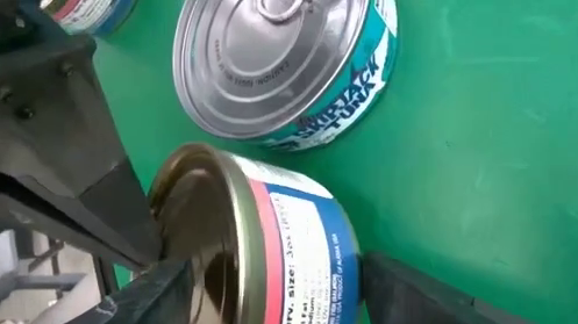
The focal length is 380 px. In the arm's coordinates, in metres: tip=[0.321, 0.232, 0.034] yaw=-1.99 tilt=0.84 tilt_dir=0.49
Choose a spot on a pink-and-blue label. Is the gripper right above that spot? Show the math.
Pink-and-blue label: pixel (275, 278)
Going straight down, the gripper lands at: (285, 269)
Gap right in the picture ≈ 0.004 m
Gap up in the picture ≈ -0.002 m
Picture right, in the arm's axes = (cos(yaw), sin(yaw)) = (cos(-1.99), sin(-1.99)) = (-0.407, -0.913)
Picture up, in the arm's axes = (-sin(yaw), cos(yaw)) = (0.913, -0.407)
Move = gap right * picture right + gap up * picture up = 0.004 * (-0.407, -0.913) + (-0.002) * (0.913, -0.407) = (-0.003, -0.003) m
Goal = tip + move = (0.321, 0.232) + (-0.003, -0.003) = (0.318, 0.229) m
Distance to move = sqrt((-0.003)^2 + (-0.003)^2) = 0.004 m
Lined up (within 0.02 m)? 0.004 < 0.02, so yes
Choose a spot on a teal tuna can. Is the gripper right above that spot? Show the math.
Teal tuna can: pixel (285, 69)
Going straight down, the gripper lands at: (285, 269)
Gap right in the picture ≈ -0.003 m
Gap up in the picture ≈ 0.064 m
Picture right, in the arm's axes = (cos(yaw), sin(yaw)) = (cos(-1.99), sin(-1.99)) = (-0.407, -0.913)
Picture up, in the arm's axes = (-sin(yaw), cos(yaw)) = (0.913, -0.407)
Move = gap right * picture right + gap up * picture up = -0.003 * (-0.407, -0.913) + 0.064 * (0.913, -0.407) = (0.060, -0.023) m
Goal = tip + move = (0.321, 0.232) + (0.060, -0.023) = (0.381, 0.209) m
Distance to move = sqrt(0.060^2 + (-0.023)^2) = 0.064 m
Lined up (within 0.02 m)? 0.064 >= 0.02, so no
